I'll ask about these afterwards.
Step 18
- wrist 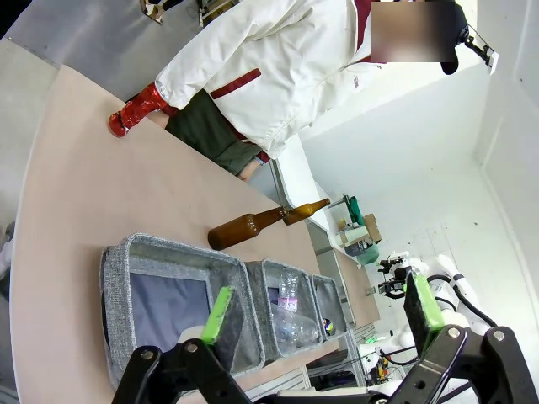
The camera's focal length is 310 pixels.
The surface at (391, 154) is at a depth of 289 cm.
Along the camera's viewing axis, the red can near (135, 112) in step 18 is 50 cm out.
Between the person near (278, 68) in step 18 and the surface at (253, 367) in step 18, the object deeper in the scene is the person near (278, 68) in step 18.
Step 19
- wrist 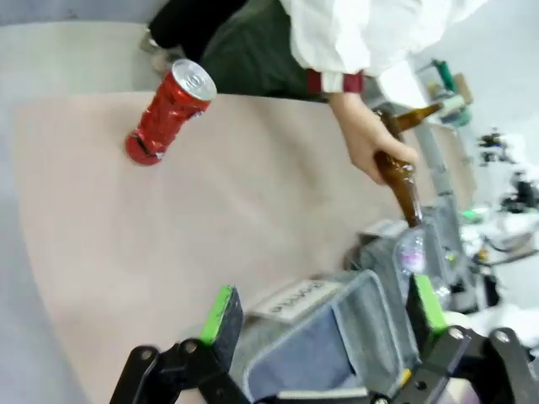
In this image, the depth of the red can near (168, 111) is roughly 27 cm.
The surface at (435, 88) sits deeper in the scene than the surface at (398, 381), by 145 cm.
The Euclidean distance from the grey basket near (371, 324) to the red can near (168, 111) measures 43 cm.
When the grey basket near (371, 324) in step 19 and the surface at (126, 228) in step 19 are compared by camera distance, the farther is the grey basket near (371, 324) in step 19.
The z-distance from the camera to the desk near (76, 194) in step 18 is 41 cm.
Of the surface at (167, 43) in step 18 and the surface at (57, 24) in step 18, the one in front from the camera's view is the surface at (57, 24) in step 18.
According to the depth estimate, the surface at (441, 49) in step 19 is 260 cm from the camera.
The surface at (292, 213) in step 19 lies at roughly 49 cm from the camera.
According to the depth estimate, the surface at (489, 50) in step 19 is 225 cm from the camera.
